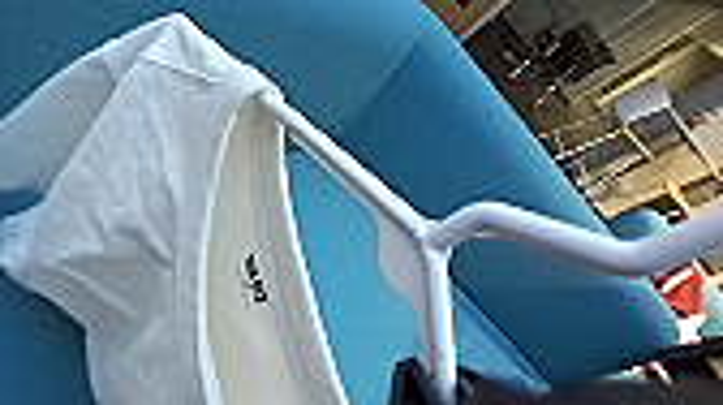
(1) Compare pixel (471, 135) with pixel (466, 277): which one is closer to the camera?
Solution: Pixel (471, 135)
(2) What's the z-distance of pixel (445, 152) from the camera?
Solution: Approx. 31.7 inches
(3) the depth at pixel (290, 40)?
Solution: Approx. 22.1 inches
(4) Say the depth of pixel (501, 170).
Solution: Approx. 31.0 inches
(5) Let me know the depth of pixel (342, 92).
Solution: Approx. 28.9 inches
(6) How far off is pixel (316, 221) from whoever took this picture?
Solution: Approx. 28.8 inches
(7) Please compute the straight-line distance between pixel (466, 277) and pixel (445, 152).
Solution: Approx. 12.2 inches
